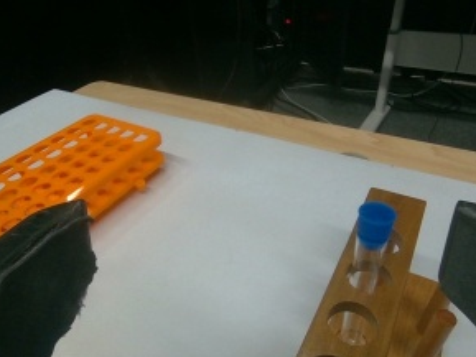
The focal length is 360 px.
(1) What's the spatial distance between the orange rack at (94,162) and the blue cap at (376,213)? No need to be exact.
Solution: 29 cm
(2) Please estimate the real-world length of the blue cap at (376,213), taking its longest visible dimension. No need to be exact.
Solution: 2 cm
